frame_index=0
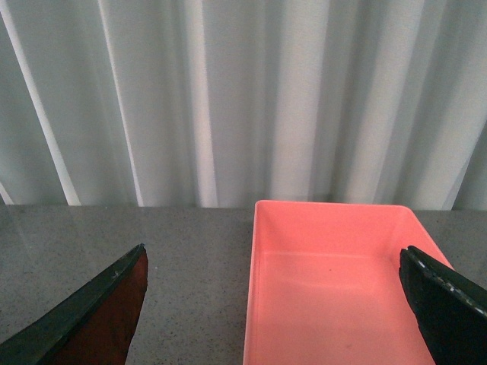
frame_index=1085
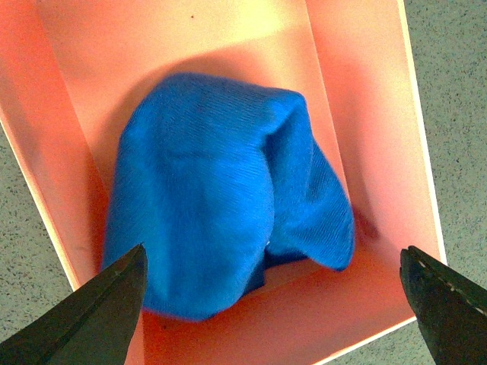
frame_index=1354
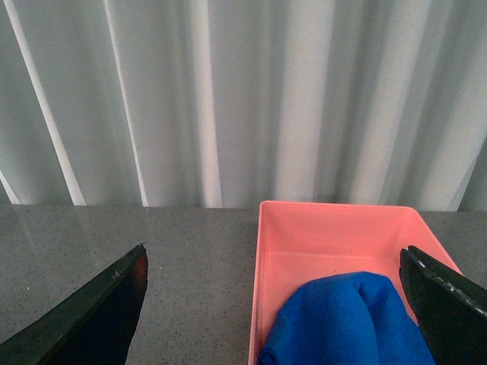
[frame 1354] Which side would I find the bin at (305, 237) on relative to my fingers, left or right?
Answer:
right
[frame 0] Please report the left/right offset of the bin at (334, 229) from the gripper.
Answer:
14.1 cm to the right
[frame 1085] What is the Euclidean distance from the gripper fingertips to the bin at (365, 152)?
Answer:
roughly 18.3 cm
